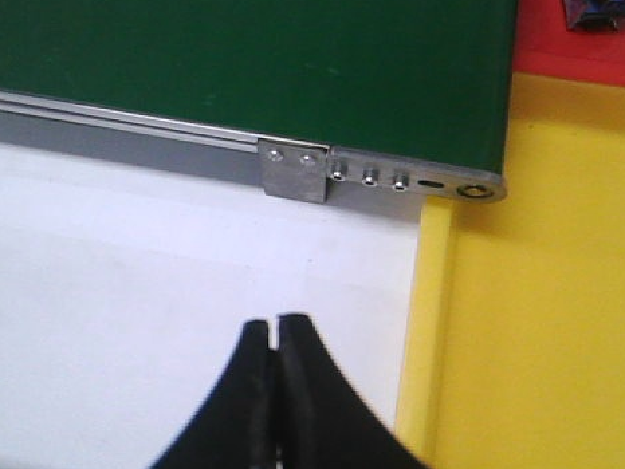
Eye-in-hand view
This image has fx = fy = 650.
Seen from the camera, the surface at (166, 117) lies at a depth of 0.30 metres.
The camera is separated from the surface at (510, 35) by 0.31 metres.
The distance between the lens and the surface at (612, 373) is 0.33 metres.
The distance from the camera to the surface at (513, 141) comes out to 0.36 metres.
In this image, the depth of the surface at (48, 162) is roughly 0.37 metres.
